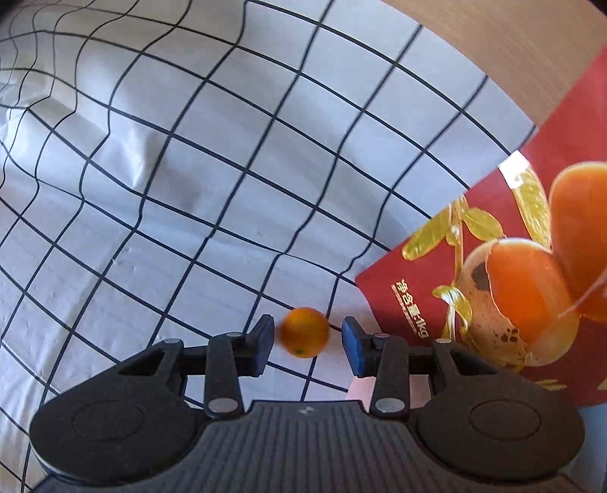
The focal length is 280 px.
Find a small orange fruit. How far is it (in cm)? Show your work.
Pixel: (304, 333)
Opposite edges: (304, 307), (304, 358)
Apparent span = 358 − 307 = 51 px
Physical span ≈ 3.1 cm
Distance from the camera = focal length × physical span / apparent span = 280 × 3.1 / 51 = 17.0 cm
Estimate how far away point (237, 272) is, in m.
0.18
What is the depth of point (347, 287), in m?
0.21
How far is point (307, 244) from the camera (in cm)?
18.5
